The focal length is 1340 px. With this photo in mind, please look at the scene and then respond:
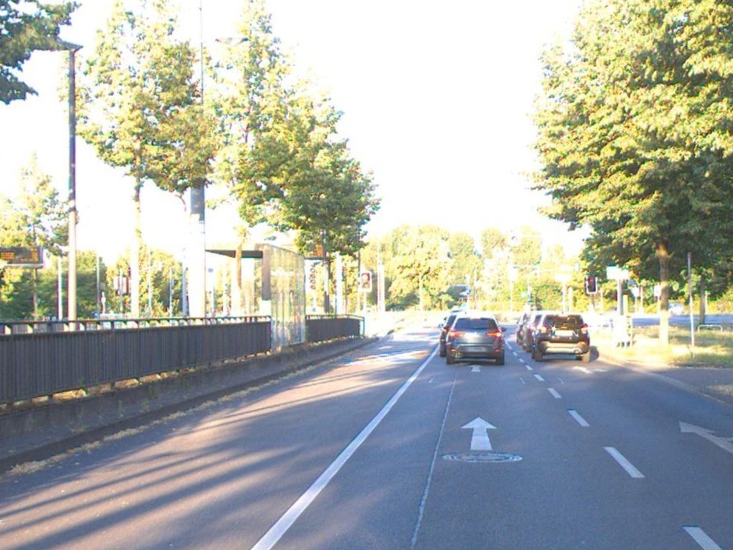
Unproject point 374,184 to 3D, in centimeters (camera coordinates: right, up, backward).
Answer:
(35, 340, -5302)

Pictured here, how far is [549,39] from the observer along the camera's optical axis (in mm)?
41402

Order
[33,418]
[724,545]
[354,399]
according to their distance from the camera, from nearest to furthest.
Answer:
1. [724,545]
2. [33,418]
3. [354,399]

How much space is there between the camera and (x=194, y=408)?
69.5 feet

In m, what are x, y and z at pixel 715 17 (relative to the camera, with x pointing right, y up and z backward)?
(5.29, 3.72, -20.08)

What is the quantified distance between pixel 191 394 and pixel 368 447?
8.04 meters

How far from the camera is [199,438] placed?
1672cm

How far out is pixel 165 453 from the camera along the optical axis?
1502cm

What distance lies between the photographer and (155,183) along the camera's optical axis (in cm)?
2440

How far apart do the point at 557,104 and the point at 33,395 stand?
30720mm

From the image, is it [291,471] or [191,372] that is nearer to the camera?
[291,471]

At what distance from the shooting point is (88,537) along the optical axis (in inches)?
369

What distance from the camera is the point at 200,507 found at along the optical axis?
1077 centimetres

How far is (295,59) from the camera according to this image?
109ft

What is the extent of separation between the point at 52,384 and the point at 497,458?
5.80 metres

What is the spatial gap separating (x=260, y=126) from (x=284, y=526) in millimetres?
23786

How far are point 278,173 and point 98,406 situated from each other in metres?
15.6

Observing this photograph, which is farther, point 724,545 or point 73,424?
point 73,424

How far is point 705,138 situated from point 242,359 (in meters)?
13.3

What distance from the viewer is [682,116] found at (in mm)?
21626

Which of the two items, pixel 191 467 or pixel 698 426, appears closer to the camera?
pixel 191 467

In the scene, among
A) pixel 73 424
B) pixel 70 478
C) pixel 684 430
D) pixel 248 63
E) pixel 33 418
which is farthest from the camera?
pixel 248 63

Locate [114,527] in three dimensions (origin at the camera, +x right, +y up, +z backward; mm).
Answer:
(-1811, -1732, -9853)
